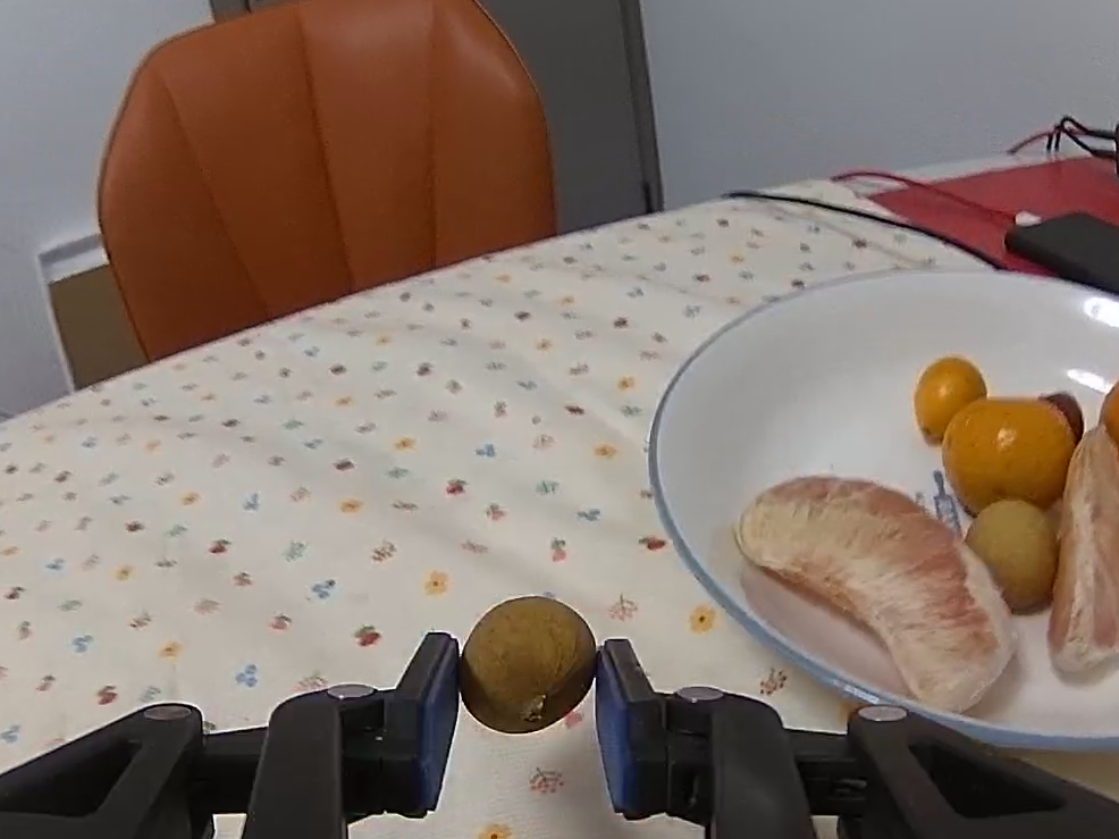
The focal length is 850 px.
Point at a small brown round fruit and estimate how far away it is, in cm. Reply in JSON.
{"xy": [524, 664], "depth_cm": 12.6}
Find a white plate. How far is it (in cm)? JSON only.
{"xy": [802, 387], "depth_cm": 27.1}
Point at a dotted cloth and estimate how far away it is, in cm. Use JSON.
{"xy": [247, 520], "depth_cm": 29.6}
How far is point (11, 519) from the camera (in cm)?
32.9
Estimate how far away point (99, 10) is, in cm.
137.8
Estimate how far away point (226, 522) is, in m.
0.299
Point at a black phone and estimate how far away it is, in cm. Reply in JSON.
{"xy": [1086, 249], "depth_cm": 35.7}
